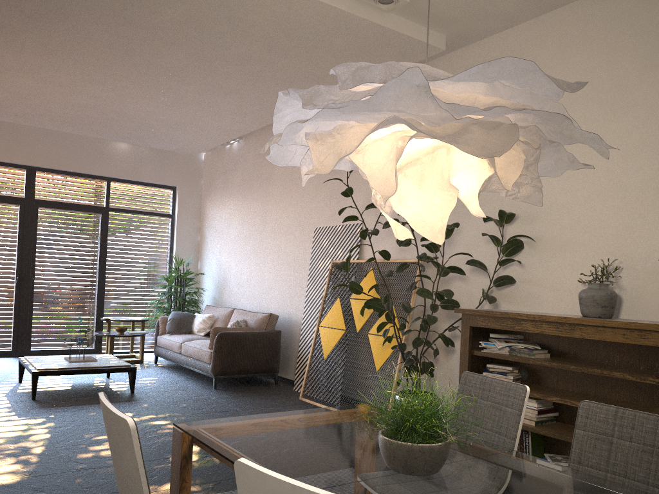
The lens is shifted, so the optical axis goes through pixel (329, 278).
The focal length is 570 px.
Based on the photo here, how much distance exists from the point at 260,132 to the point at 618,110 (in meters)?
5.49

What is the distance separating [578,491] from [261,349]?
5622 mm

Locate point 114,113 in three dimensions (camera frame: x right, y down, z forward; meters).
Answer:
(-2.81, -2.16, 7.45)

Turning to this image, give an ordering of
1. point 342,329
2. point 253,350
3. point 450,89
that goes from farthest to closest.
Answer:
point 253,350
point 342,329
point 450,89

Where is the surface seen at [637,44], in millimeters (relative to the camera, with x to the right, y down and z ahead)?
(2120, -1614, 3923)

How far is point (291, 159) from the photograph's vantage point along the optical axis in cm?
200

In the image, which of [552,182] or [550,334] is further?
[552,182]

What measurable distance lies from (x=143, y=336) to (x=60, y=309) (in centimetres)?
155

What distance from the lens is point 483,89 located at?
1645mm

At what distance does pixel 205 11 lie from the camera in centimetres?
450

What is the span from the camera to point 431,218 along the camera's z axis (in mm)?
1735

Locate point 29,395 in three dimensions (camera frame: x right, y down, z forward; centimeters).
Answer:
(-315, 123, 600)

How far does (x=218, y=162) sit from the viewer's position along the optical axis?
31.7 feet

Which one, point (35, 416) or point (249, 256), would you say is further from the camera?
point (249, 256)

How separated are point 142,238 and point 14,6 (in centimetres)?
543

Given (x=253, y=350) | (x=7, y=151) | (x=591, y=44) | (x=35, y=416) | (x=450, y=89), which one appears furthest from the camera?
(x=7, y=151)

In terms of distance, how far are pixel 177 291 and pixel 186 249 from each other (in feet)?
4.16

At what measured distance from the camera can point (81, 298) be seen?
30.2ft

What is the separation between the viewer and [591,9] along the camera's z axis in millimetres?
4216

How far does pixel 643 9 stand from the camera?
3.90 m

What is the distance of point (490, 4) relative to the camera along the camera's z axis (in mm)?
4437

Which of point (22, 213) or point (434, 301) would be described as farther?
point (22, 213)

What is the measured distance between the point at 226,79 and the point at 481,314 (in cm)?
366
